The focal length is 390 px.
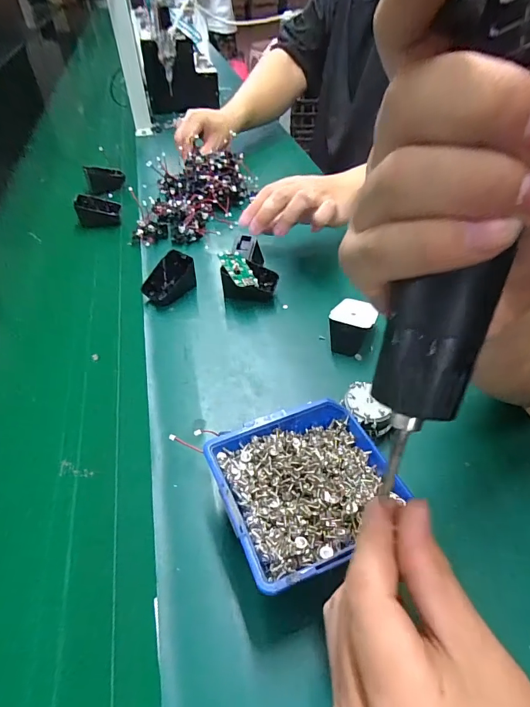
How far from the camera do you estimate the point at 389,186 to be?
0.129 m

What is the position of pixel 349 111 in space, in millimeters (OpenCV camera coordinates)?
(184, -526, 932)

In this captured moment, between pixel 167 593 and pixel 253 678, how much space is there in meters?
0.076

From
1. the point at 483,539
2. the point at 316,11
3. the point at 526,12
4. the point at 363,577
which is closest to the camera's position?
the point at 526,12

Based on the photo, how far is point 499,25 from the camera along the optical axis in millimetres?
118

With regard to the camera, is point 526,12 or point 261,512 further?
point 261,512

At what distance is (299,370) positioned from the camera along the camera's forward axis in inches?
16.38

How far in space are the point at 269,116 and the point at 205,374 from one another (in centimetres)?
73.0

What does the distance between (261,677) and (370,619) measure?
0.138 m

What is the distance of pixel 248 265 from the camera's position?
49.8 cm

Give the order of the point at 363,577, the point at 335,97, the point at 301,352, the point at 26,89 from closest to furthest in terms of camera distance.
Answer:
1. the point at 363,577
2. the point at 301,352
3. the point at 335,97
4. the point at 26,89

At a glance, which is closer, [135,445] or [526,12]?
[526,12]

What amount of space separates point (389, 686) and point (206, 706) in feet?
0.491

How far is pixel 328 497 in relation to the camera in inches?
10.44

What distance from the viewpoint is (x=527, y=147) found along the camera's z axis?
11.3 cm

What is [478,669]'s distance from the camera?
0.131 m

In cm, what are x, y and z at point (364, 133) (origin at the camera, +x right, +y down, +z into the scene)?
(23.6, -51.8, 100.3)

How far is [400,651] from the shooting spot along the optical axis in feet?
0.400

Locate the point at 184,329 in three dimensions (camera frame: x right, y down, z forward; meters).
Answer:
(-0.093, -0.025, 0.457)

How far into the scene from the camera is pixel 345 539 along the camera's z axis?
0.237 meters

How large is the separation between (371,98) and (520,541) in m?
0.921

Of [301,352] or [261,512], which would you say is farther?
[301,352]

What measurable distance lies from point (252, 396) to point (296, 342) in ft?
0.306
